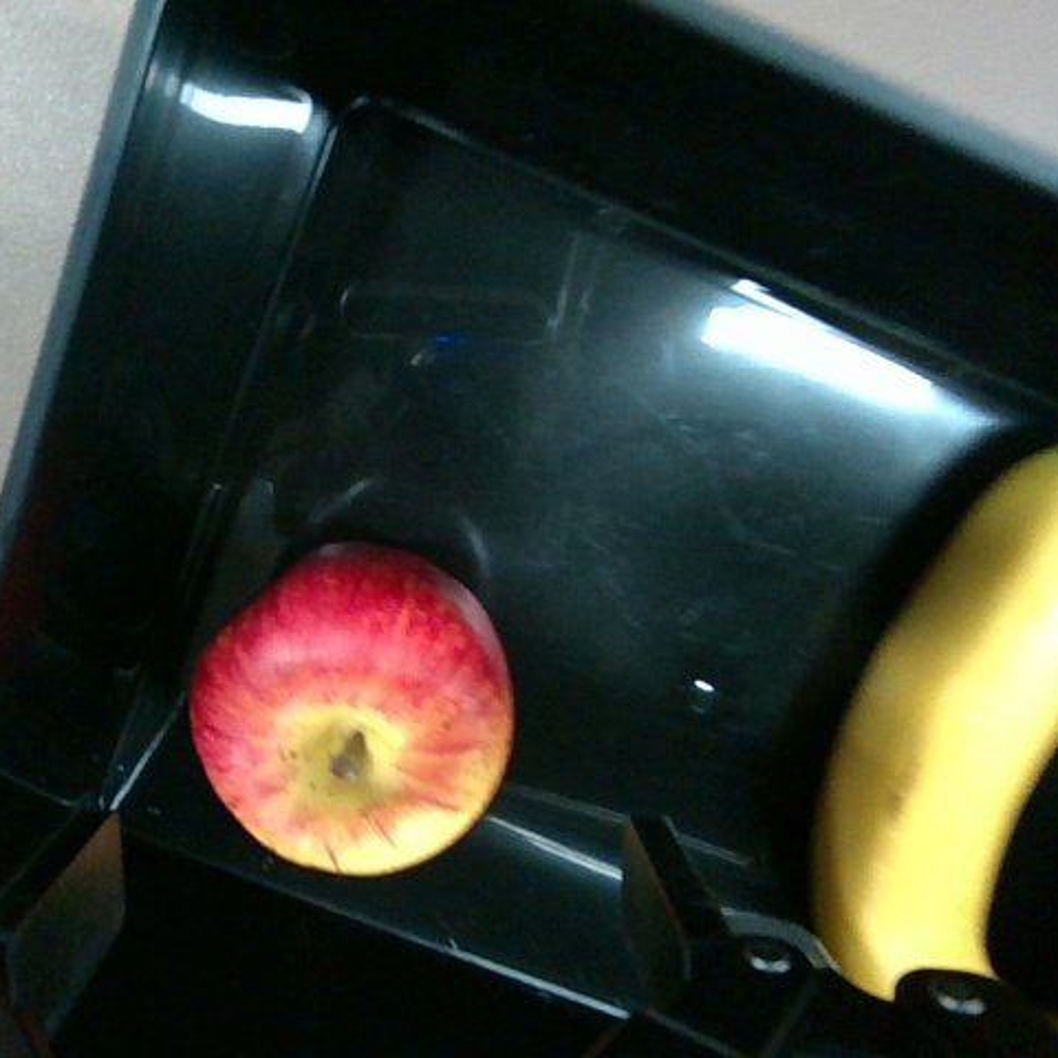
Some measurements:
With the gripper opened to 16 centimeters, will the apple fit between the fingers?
Yes.
